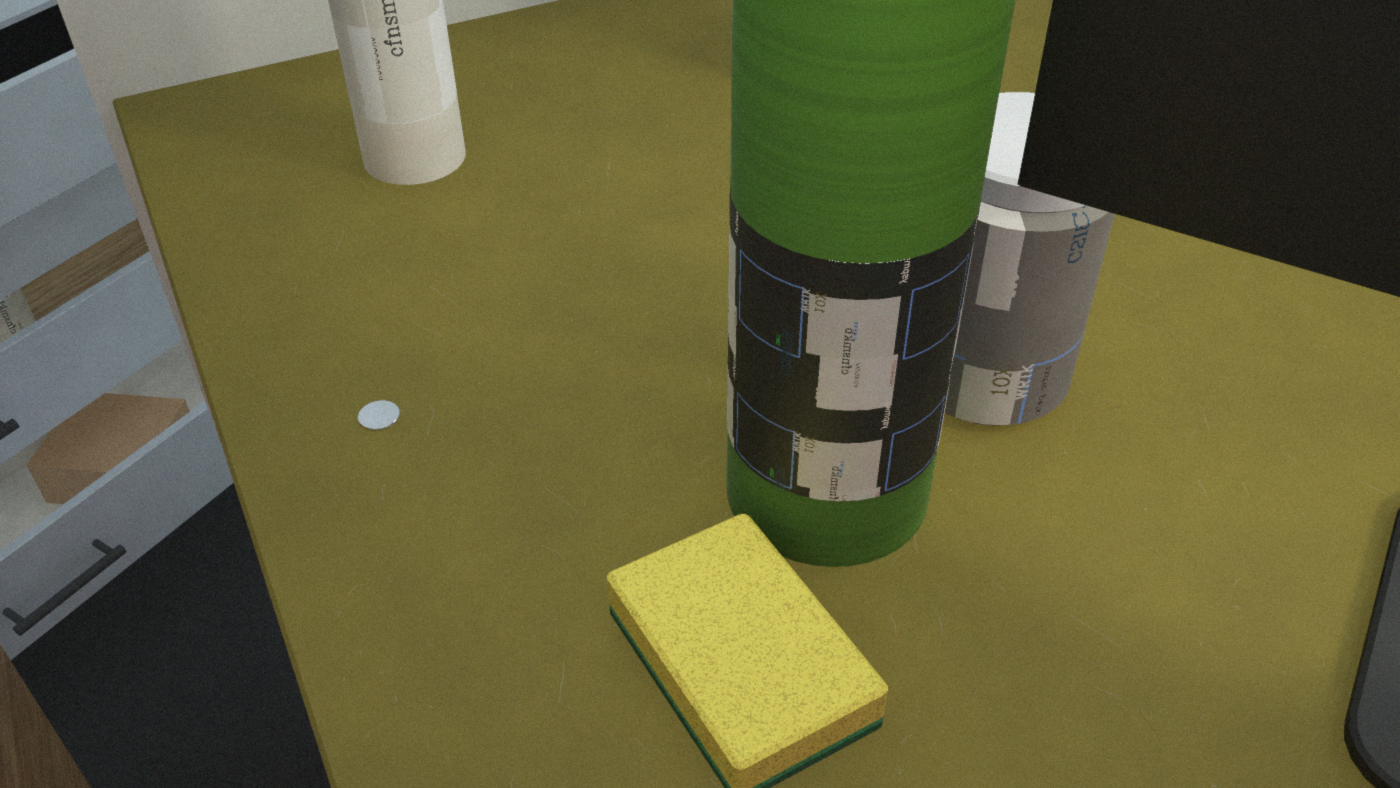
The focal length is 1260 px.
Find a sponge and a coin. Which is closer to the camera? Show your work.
Sponge: at (745, 654), depth ≈ 45.7 cm
Coin: at (378, 415), depth ≈ 58.4 cm
Comparison: 45.7 < 58.4
Closer: sponge
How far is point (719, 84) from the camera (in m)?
0.813
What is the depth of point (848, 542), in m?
0.509
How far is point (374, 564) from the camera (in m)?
0.521
